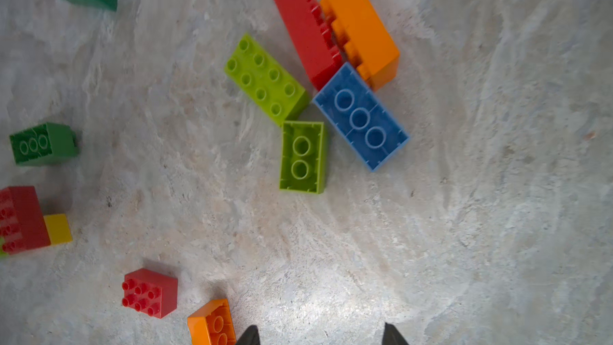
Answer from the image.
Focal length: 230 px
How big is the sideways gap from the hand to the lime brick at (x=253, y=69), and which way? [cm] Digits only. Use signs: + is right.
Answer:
-5.1
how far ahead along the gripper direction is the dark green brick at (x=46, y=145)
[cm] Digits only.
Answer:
17.8
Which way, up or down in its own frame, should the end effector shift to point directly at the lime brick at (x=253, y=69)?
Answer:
up
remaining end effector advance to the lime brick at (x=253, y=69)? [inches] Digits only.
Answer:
5.4
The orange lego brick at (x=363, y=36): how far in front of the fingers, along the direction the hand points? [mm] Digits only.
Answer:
107
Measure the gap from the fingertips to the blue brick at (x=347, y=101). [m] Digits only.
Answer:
0.136
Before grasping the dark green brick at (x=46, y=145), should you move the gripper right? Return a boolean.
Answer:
false
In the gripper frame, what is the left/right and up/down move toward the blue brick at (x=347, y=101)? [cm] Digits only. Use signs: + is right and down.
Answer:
[1.9, -7.6]
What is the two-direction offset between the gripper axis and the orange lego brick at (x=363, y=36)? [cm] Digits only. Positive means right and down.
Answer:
[2.6, -11.0]
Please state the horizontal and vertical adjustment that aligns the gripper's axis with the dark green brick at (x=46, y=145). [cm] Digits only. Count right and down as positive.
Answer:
[-28.9, -3.2]
